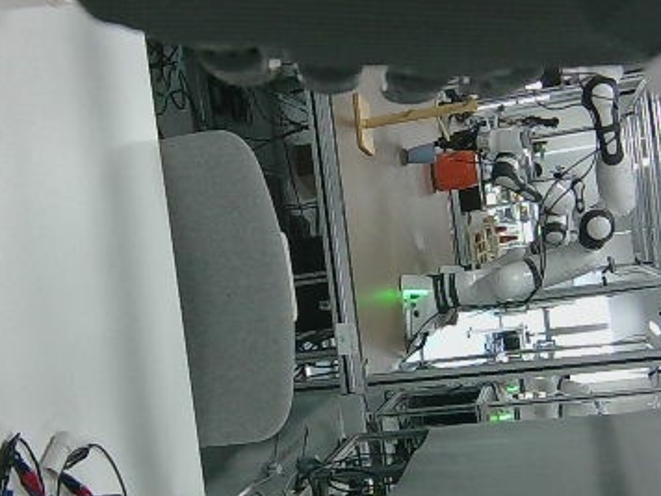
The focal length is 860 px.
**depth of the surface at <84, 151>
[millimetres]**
976 millimetres.

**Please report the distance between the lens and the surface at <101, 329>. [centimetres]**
Depth: 96 centimetres.

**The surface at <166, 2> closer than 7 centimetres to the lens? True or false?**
false

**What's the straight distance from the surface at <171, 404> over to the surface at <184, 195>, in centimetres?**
Roughly 28 centimetres in a straight line.

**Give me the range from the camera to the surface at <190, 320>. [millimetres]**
About 1185 millimetres from the camera.

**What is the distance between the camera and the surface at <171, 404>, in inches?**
It's roughly 43 inches from the lens.

